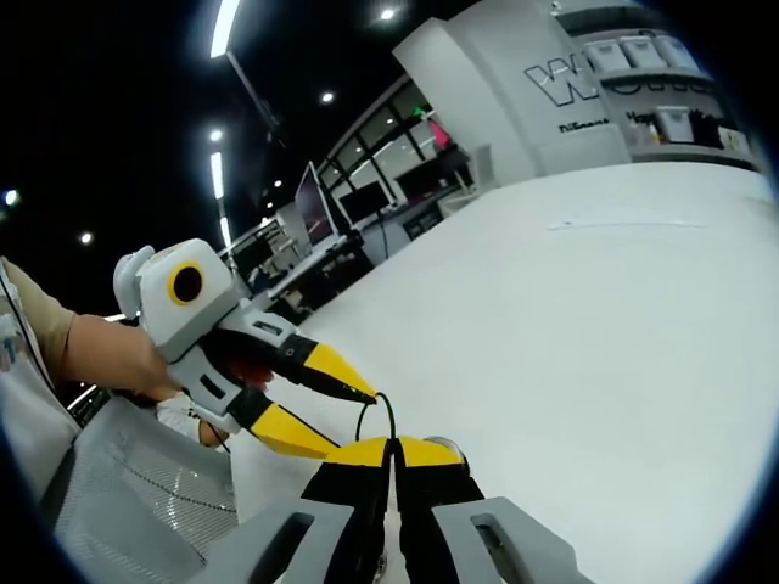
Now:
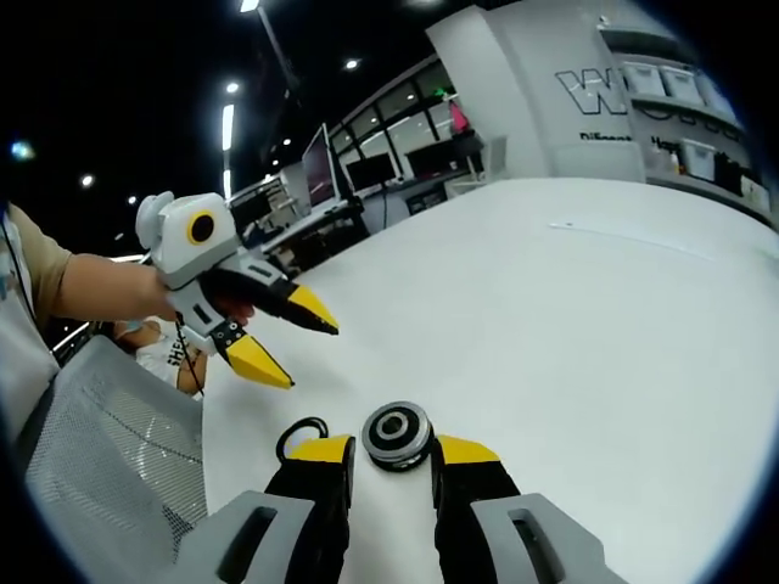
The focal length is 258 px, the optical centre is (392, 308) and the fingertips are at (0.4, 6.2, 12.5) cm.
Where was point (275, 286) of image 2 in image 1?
[287, 347]
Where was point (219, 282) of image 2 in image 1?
[225, 345]
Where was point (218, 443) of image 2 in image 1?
[252, 500]
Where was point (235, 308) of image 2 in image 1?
[250, 373]
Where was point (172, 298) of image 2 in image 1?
[172, 372]
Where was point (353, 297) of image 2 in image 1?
[366, 334]
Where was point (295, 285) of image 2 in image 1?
[311, 343]
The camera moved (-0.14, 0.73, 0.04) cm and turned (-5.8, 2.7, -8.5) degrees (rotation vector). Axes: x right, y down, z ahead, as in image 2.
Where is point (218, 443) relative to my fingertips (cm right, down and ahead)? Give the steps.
In image 1: (252, 500)
Lens distortion: too large to triangulate
Depth ~ 18.8 cm
Right of the camera ~ -17.4 cm
Down from the camera ~ 13.5 cm
Offset = (right, down, depth) - fingertips = (-17.4, 13.5, 18.8) - (0.4, 6.2, 12.5) = (-17.8, 7.3, 6.3) cm
Between the fingers? no
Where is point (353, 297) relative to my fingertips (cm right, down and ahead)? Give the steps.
In image 1: (366, 334)
Lens distortion: small
Without the rotation = (366, 334) rotated by (5.8, -2.7, 8.5) degrees = (352, 303)
Shift in y = 303 - 297 = 6 px, too small to triangulate
Depth ~ 37.4 cm
Right of the camera = (x - centre x) * depth / focal length = (353 - 392) * 37.4 / 258 = -5.7 cm
Down from the camera = (y - centre y) * depth / focal length = (297 - 308) * 37.4 / 258 = -1.6 cm
Offset = (right, down, depth) - fingertips = (-5.7, -1.6, 37.4) - (0.4, 6.2, 12.5) = (-6.1, -7.8, 24.9) cm
Between the fingers? no
